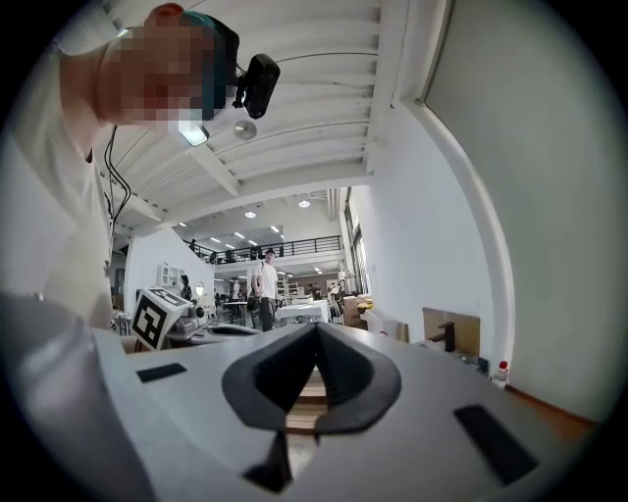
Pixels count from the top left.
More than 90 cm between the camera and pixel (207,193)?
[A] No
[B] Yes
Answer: [B] Yes
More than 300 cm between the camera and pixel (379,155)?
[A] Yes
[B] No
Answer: [B] No
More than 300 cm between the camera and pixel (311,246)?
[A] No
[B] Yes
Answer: [B] Yes
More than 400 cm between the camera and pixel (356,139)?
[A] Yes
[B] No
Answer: [B] No
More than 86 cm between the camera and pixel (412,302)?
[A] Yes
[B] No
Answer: [A] Yes
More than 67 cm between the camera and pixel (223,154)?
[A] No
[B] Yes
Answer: [B] Yes
